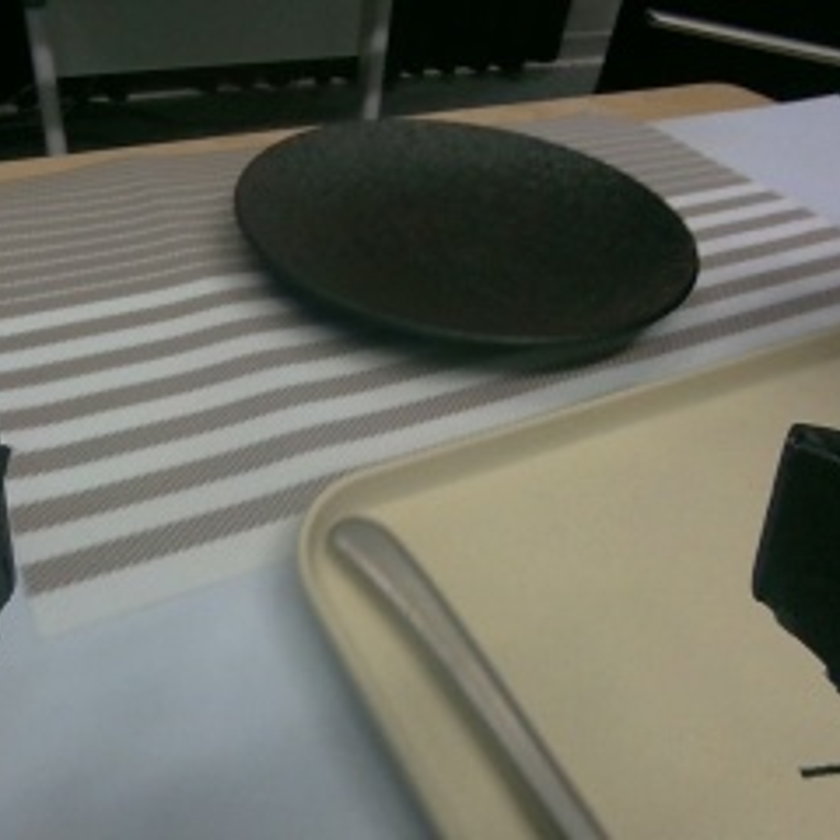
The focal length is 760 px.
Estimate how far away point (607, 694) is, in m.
0.195
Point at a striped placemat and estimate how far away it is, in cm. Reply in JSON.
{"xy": [183, 404], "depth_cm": 27.0}
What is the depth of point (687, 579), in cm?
22.4
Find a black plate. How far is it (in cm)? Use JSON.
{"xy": [467, 236], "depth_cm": 36.1}
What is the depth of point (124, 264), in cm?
33.7
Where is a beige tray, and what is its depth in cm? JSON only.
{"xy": [575, 519], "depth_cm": 23.8}
